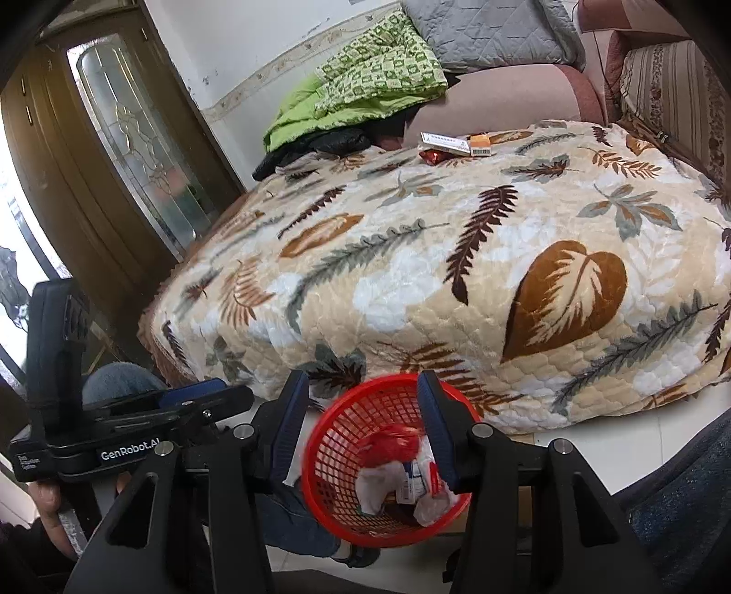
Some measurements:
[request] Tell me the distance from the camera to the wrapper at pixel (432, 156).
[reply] 54.5 cm
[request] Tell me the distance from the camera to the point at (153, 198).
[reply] 92.5 cm
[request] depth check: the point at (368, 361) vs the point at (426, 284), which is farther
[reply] the point at (368, 361)
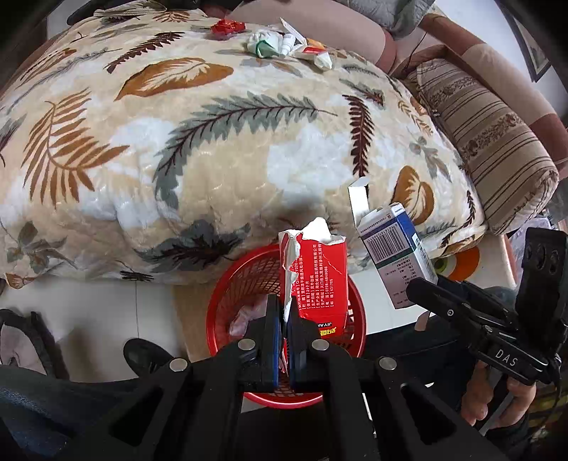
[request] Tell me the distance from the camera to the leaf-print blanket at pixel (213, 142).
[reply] 17.6 cm
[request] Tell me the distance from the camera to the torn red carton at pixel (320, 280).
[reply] 13.9 cm
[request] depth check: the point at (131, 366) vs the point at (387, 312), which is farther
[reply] the point at (387, 312)
